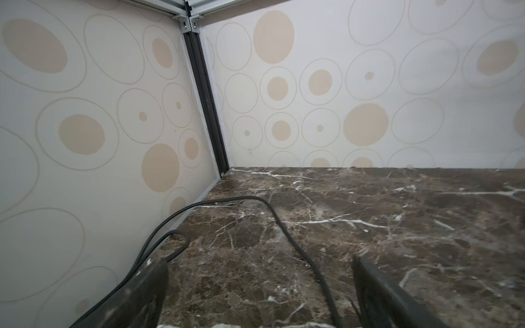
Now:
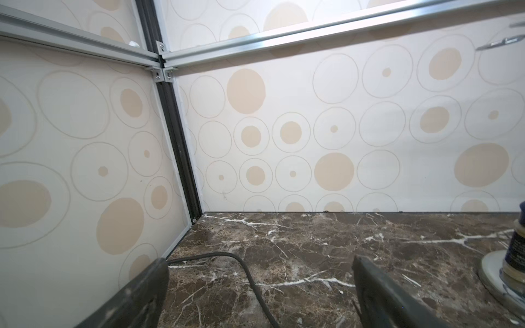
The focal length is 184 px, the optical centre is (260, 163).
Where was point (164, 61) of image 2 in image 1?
[190, 8]
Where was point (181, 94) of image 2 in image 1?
[207, 45]
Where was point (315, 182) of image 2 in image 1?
[344, 136]
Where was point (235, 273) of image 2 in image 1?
[262, 212]
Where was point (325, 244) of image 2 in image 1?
[351, 193]
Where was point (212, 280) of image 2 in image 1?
[241, 216]
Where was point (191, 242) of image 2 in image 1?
[221, 188]
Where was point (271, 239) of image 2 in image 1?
[296, 188]
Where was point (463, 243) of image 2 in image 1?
[511, 195]
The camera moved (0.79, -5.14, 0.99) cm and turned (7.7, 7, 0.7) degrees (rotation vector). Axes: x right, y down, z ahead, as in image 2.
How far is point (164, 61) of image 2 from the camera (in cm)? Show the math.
Match in image 1: (190, 8)
Lens distortion: small, but non-square pixels can throw off triangulation
Depth ≈ 46.9 cm
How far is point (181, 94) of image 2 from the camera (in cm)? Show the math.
Match in image 1: (207, 45)
Lens distortion: small, but non-square pixels can throw off triangulation
Depth ≈ 51.0 cm
